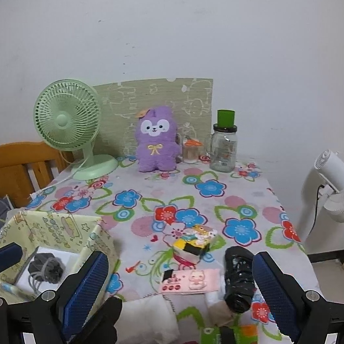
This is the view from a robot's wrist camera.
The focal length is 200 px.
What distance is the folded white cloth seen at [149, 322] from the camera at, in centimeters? 19.9
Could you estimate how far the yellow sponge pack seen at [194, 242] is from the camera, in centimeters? 32.9
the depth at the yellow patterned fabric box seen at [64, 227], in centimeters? 29.8
